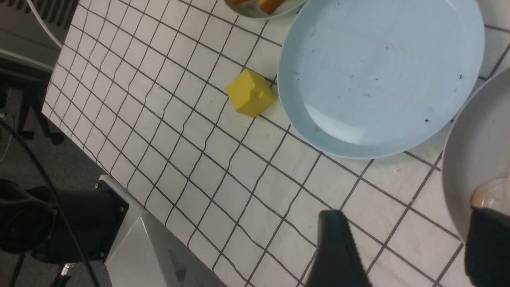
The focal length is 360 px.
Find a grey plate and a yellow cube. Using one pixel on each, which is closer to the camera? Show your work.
Grey plate: pixel (477, 148), depth: about 28.5 cm
Yellow cube: pixel (248, 91), depth: about 38.3 cm
Compare the depths: 28.5 < 38.3
Closer to the camera: grey plate
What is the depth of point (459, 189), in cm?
28.3
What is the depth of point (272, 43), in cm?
41.9
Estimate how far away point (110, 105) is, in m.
0.585
